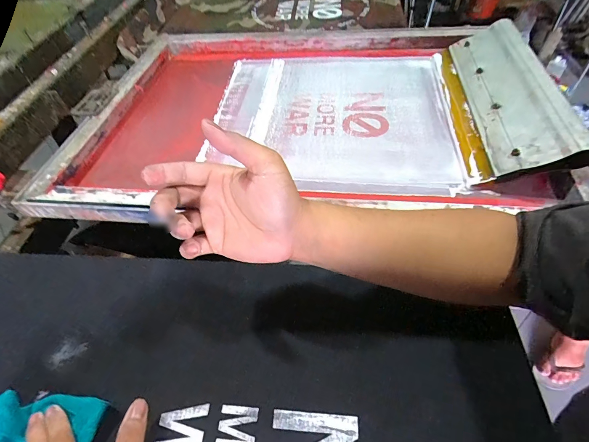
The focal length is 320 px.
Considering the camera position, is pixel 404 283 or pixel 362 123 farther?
pixel 362 123

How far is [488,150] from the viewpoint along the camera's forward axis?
405 mm

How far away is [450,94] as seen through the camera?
50.8 centimetres

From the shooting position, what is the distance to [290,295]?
32.2cm

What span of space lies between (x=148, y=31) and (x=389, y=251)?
0.84 m

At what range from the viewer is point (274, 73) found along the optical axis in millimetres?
628

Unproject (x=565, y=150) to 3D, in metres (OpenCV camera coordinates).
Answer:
(0.288, -0.075, 0.349)

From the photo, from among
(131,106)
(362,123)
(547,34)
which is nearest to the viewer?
(362,123)

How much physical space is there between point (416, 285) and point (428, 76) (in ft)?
1.42

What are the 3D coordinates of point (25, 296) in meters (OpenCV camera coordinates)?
(-0.288, 0.081, 0.333)

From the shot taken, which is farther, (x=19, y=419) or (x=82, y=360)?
(x=82, y=360)

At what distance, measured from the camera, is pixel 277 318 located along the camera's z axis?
312mm

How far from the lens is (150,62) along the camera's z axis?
633 millimetres

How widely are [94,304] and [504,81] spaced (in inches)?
22.94

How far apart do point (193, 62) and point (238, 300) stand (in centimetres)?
58.8

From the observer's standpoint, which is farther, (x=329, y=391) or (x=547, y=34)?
(x=547, y=34)

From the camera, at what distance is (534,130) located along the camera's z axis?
0.38m

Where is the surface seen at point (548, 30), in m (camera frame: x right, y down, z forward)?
(1.358, -1.017, 1.772)

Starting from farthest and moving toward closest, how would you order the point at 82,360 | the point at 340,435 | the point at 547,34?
the point at 547,34 > the point at 82,360 > the point at 340,435

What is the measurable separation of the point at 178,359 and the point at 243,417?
0.267 ft

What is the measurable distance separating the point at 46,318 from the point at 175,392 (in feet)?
0.55

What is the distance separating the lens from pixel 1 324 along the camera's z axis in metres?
0.32

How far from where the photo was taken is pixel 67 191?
408 millimetres
